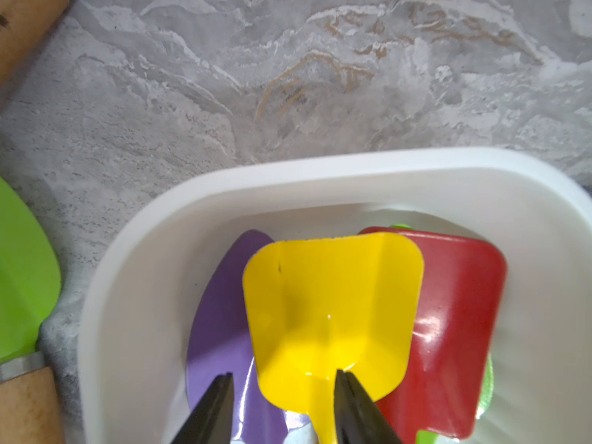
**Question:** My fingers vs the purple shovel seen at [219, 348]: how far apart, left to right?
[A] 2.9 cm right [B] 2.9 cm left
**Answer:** [B] 2.9 cm left

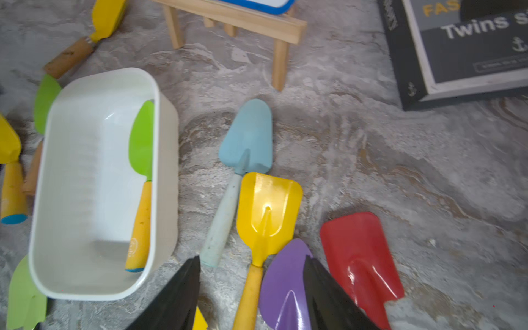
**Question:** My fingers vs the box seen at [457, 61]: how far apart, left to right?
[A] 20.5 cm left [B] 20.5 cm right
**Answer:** [B] 20.5 cm right

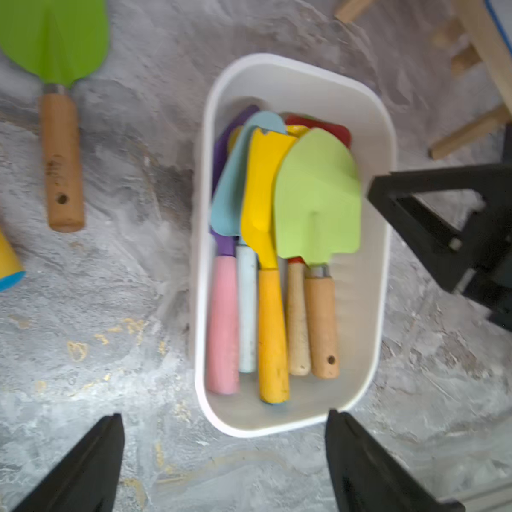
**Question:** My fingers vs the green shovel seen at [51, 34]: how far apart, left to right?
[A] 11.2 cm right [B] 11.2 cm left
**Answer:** [B] 11.2 cm left

